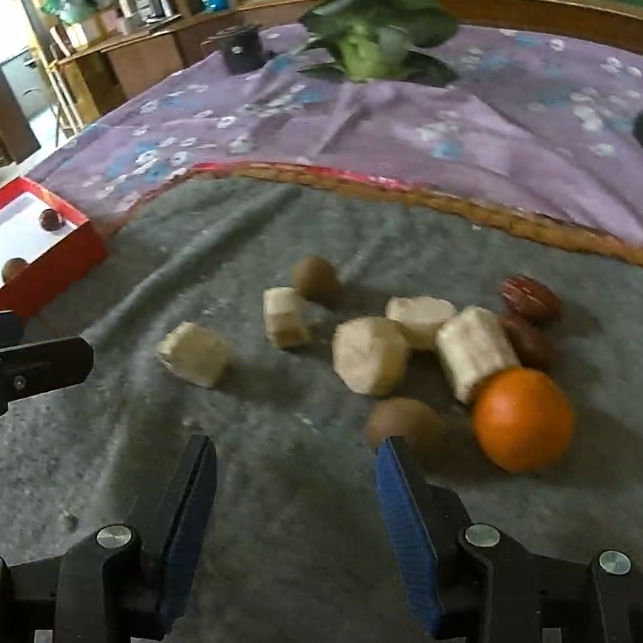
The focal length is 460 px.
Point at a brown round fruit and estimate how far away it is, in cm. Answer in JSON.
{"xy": [315, 280], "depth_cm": 20.7}
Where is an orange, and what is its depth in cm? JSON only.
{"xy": [521, 410], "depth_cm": 13.1}
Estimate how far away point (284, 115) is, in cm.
39.2
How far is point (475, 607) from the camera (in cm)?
6.2
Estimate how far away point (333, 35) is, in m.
0.372
